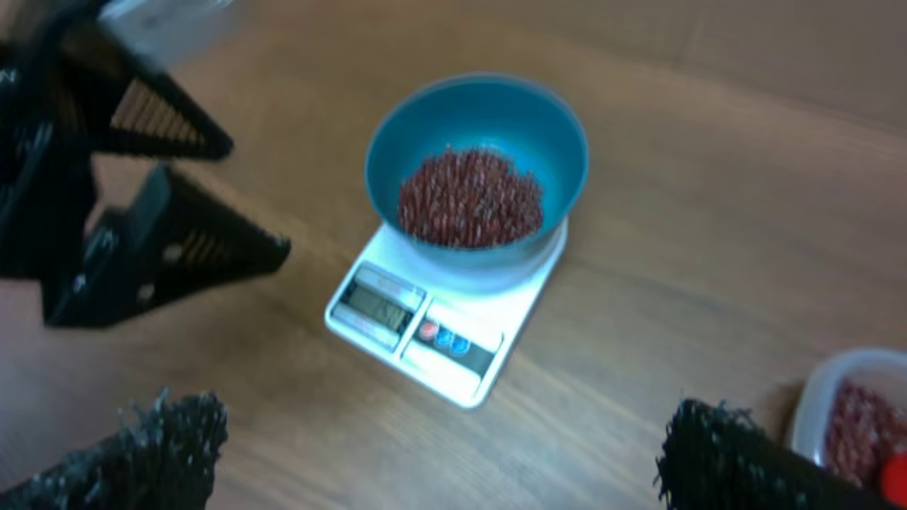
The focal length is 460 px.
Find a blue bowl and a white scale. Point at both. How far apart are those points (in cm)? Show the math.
Blue bowl: pixel (496, 112), depth ≈ 40.4 cm
White scale: pixel (432, 316), depth ≈ 37.8 cm
Offset in the image plane ≈ 18.4 cm
Depth offset = 40.4 - 37.8 = 2.6 cm
Distance = sqrt(offset in the image plane^2 + depth offset^2) = sqrt(18.4^2 + 2.6^2) = 18.6 cm
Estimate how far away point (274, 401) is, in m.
0.38
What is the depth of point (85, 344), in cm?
42.4
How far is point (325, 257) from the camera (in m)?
0.44
